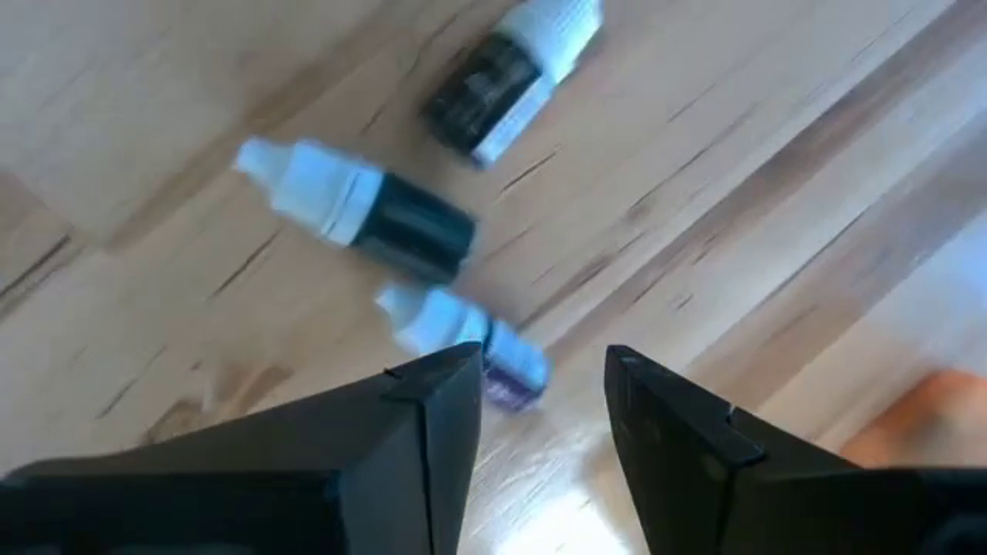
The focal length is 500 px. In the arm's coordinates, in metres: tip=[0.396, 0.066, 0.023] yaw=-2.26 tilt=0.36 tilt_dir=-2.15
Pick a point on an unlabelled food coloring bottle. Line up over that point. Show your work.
Unlabelled food coloring bottle: pixel (437, 321)
Where the gripper would land: (515, 329)
Error right in the image ~ -0.021 m
Error up in the image ~ 0.007 m
Image right, in the arm's axes = (cos(yaw), sin(yaw)) = (cos(-2.26), sin(-2.26)) = (-0.636, -0.772)
Image up, in the arm's axes = (-sin(yaw), cos(yaw)) = (0.772, -0.636)
Move = error right * image right + error up * image up = -0.021 * (-0.636, -0.772) + 0.007 * (0.772, -0.636) = (0.019, 0.012) m
Goal = tip + move = (0.396, 0.066) + (0.019, 0.012) = (0.415, 0.078) m
Length of the move = sqrt(0.019**2 + 0.012**2) = 0.022 m
Lined up to begin with (within 0.02 m)? 0.022 >= 0.02, so no
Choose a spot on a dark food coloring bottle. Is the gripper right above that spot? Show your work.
Dark food coloring bottle: pixel (350, 201)
Where the gripper would land: (515, 329)
Error right in the image ~ -0.038 m
Error up in the image ~ 0.036 m
Image right, in the arm's axes = (cos(yaw), sin(yaw)) = (cos(-2.26), sin(-2.26)) = (-0.636, -0.772)
Image up, in the arm's axes = (-sin(yaw), cos(yaw)) = (0.772, -0.636)
Move = error right * image right + error up * image up = -0.038 * (-0.636, -0.772) + 0.036 * (0.772, -0.636) = (0.052, 0.006) m
Goal = tip + move = (0.396, 0.066) + (0.052, 0.006) = (0.448, 0.072) m
Length of the move = sqrt(0.052**2 + 0.006**2) = 0.052 m
Lined up (within 0.02 m)? 0.052 >= 0.02, so no
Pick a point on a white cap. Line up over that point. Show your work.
White cap: pixel (552, 25)
Where the gripper would land: (515, 329)
Error right in the image ~ 0.003 m
Error up in the image ~ 0.069 m
Image right, in the arm's axes = (cos(yaw), sin(yaw)) = (cos(-2.26), sin(-2.26)) = (-0.636, -0.772)
Image up, in the arm's axes = (-sin(yaw), cos(yaw)) = (0.772, -0.636)
Move = error right * image right + error up * image up = 0.003 * (-0.636, -0.772) + 0.069 * (0.772, -0.636) = (0.051, -0.046) m
Goal = tip + move = (0.396, 0.066) + (0.051, -0.046) = (0.447, 0.020) m
Length of the move = sqrt(0.051**2 + (-0.046)**2) = 0.069 m
Lined up to begin with (within 0.02 m)? 0.069 >= 0.02, so no
